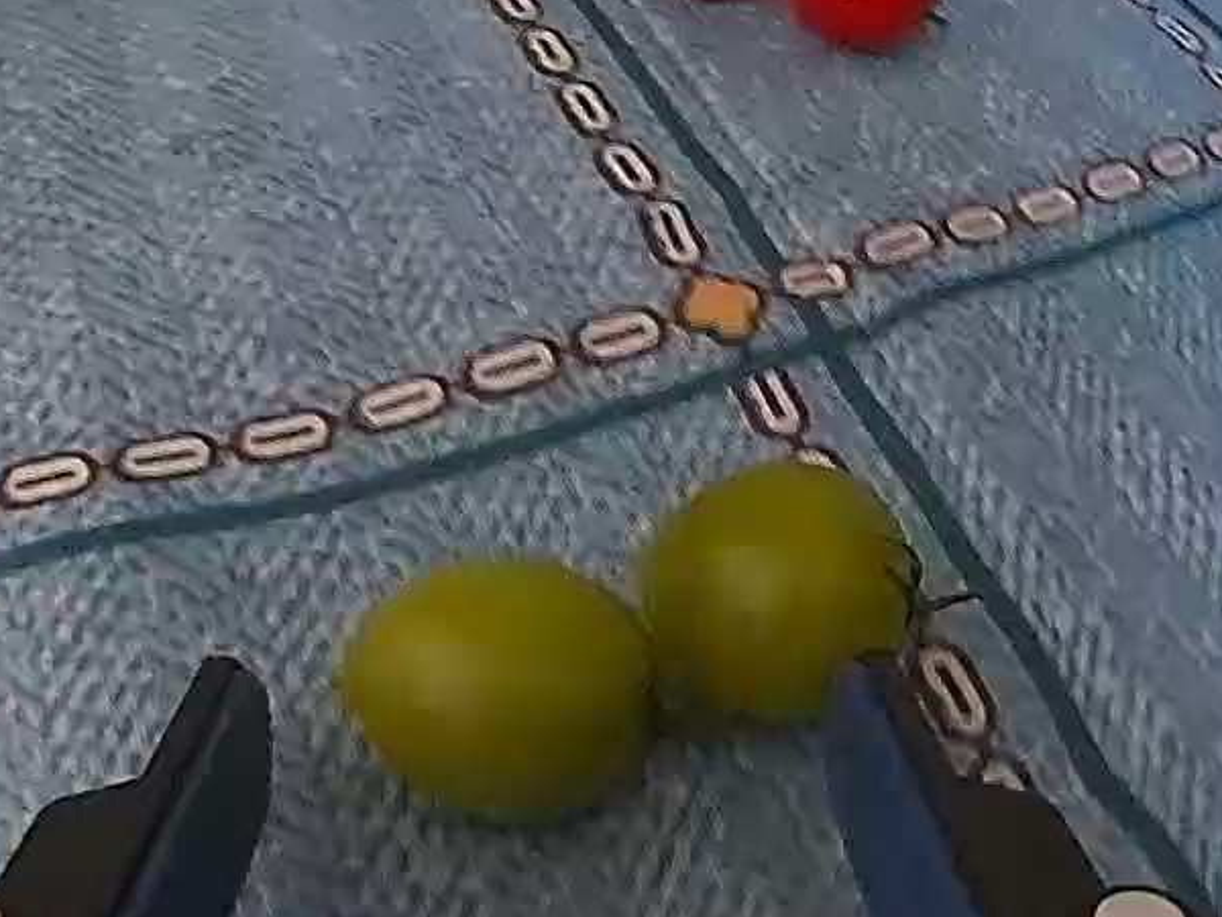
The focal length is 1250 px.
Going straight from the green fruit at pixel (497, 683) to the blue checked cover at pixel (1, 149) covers 5.1 inches.
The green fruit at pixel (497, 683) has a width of 1.2 inches.
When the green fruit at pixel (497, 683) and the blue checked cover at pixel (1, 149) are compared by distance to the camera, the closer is the green fruit.
